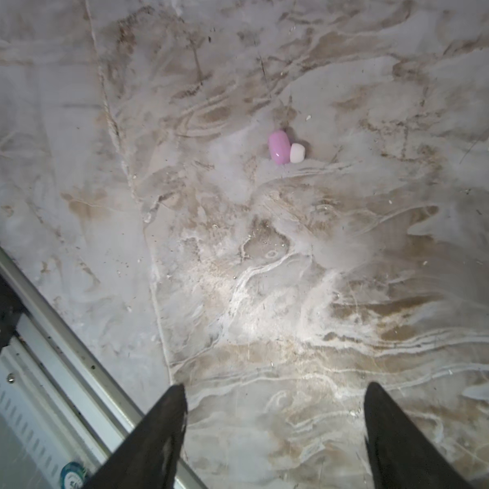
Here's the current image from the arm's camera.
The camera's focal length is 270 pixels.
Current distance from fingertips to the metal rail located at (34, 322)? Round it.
32 cm.
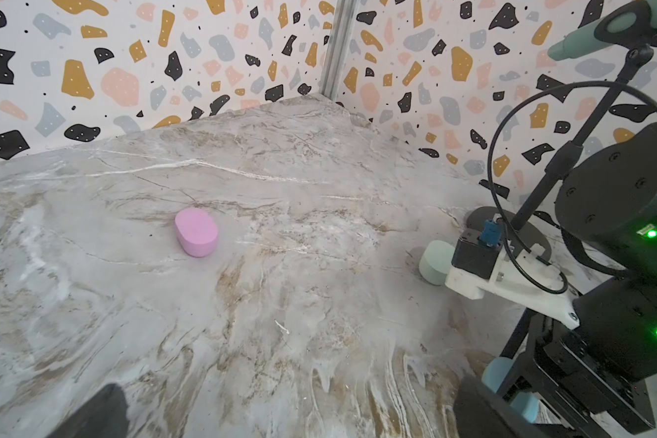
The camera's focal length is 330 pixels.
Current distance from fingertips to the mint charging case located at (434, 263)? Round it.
35 cm.
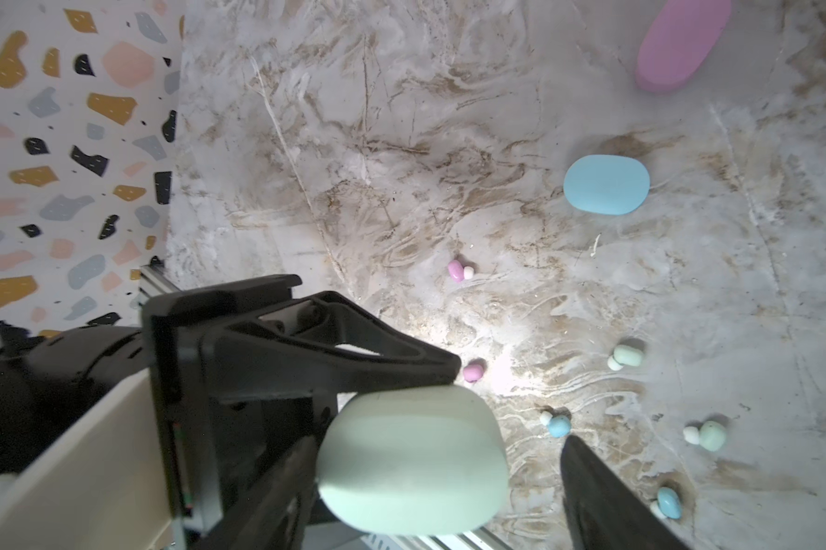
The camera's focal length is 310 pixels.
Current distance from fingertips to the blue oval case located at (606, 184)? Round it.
22 cm.
